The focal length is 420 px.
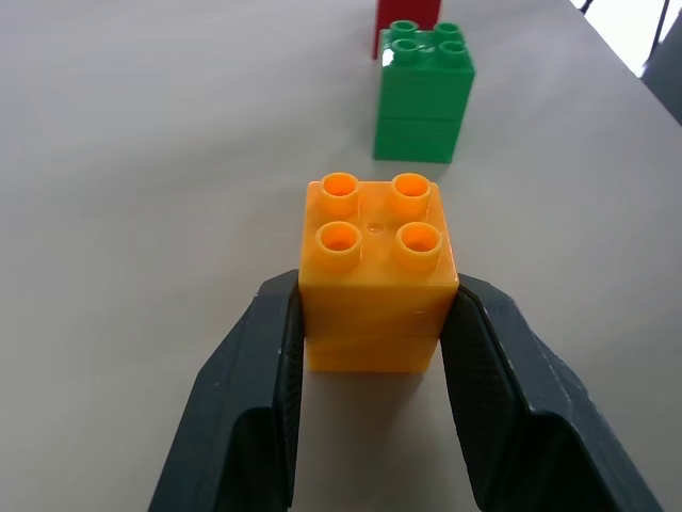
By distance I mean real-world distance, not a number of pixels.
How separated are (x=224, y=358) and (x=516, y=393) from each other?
4.5 cm

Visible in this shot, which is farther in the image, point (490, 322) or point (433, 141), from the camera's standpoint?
point (433, 141)

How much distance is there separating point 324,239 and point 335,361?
0.03m

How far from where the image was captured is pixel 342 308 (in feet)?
0.29

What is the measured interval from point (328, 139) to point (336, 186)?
0.08m

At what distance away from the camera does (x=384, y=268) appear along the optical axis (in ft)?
0.28

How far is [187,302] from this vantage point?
12.1cm

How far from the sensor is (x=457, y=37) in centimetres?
15.2

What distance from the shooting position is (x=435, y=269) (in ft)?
0.28

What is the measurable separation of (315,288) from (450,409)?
0.144 feet

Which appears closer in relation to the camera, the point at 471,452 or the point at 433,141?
the point at 471,452

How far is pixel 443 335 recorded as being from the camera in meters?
0.09

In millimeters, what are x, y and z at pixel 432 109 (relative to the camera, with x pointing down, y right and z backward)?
(-53, 33, -150)

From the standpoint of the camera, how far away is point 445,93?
0.477 feet

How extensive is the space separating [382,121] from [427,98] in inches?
0.72

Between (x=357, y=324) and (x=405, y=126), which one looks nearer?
(x=357, y=324)

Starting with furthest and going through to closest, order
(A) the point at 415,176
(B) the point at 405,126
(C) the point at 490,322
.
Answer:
(B) the point at 405,126, (A) the point at 415,176, (C) the point at 490,322

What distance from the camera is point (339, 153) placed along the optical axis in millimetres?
171

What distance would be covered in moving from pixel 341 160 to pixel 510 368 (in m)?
0.12

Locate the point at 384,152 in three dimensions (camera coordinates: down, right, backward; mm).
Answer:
(-41, 17, -165)

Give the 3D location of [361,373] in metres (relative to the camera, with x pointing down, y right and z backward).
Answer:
(0.028, 0.005, -0.102)

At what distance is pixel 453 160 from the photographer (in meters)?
0.17

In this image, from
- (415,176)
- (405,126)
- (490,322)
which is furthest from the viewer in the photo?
(405,126)
